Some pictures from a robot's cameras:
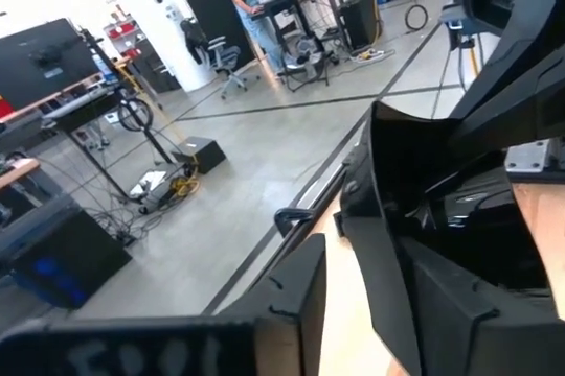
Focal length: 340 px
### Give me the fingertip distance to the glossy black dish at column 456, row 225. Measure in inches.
2.1

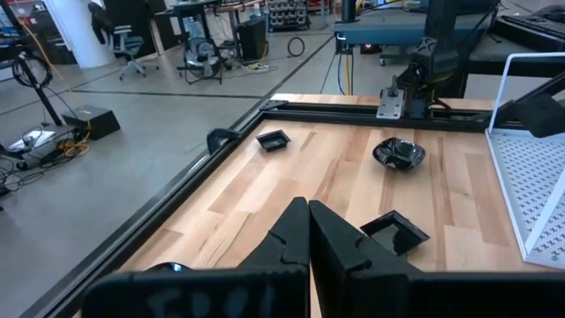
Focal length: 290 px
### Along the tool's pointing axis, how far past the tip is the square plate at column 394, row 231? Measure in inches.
8.8

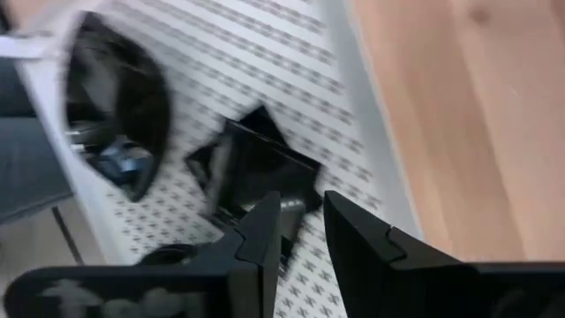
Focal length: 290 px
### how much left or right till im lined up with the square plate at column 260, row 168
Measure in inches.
left: 0.9

